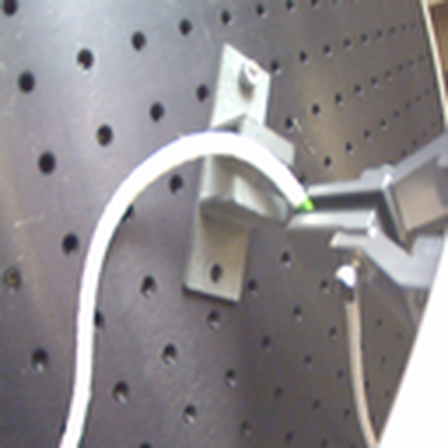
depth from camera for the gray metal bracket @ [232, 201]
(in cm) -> Maybe 14 cm.
